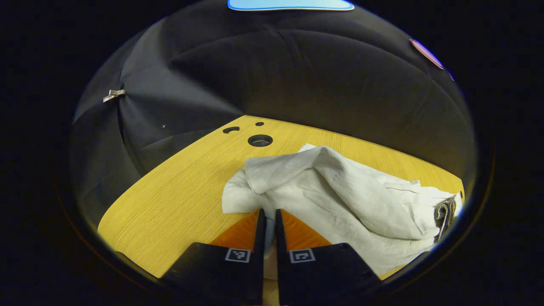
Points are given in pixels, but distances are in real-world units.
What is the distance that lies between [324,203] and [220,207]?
124 mm

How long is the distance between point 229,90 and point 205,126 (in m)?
0.171

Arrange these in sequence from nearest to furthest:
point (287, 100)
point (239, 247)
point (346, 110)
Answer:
point (239, 247)
point (346, 110)
point (287, 100)

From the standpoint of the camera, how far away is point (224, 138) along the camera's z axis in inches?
11.79

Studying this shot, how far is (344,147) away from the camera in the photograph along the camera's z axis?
27.3cm

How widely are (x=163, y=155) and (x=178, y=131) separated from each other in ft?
0.439

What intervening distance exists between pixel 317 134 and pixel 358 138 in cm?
12.1

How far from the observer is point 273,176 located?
0.514 feet

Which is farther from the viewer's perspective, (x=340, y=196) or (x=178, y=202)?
(x=178, y=202)

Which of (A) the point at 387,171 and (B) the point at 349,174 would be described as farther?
(A) the point at 387,171

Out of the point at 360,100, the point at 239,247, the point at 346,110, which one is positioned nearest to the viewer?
the point at 239,247

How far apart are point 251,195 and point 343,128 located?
0.944 ft

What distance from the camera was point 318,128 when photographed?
34.6 centimetres

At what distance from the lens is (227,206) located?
0.485 feet

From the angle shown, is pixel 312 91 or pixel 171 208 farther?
pixel 312 91

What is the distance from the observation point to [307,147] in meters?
0.266

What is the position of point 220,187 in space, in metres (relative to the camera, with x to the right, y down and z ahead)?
(-0.072, 0.051, 0.178)

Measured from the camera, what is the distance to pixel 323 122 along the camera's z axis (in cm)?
32.0

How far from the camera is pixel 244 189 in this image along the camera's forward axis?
0.538ft

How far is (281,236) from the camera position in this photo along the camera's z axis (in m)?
0.087

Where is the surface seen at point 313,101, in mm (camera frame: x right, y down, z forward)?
(96, -141, 279)

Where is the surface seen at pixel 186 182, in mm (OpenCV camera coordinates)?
(-133, 47, 179)

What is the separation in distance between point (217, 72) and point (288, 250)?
42.4cm
